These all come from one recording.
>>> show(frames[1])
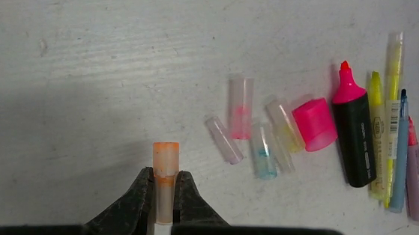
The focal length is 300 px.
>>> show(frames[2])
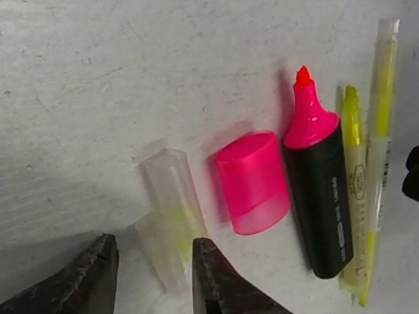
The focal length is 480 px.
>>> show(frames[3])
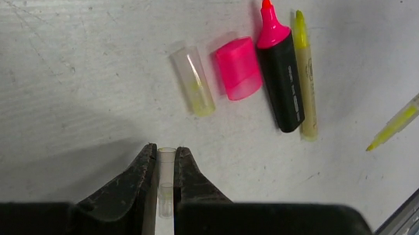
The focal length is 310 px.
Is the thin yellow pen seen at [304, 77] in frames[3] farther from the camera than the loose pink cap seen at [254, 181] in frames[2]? yes
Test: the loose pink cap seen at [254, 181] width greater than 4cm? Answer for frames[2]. no
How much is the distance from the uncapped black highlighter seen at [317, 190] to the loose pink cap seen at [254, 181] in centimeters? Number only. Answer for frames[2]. 3.9
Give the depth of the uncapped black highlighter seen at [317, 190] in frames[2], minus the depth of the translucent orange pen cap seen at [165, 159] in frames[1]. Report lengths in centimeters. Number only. 5.6
